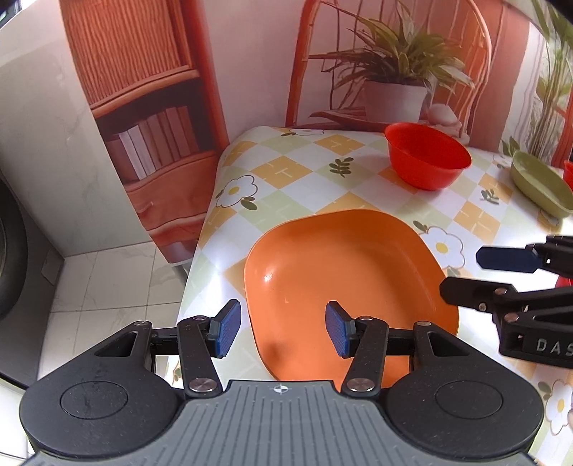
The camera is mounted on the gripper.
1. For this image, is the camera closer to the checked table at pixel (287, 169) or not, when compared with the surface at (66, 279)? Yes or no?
yes
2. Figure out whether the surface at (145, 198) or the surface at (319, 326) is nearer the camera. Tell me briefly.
Going with the surface at (319, 326).
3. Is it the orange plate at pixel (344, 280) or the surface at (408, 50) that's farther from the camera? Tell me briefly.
The surface at (408, 50).
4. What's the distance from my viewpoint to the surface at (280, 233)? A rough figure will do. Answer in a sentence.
The depth is 219 mm.
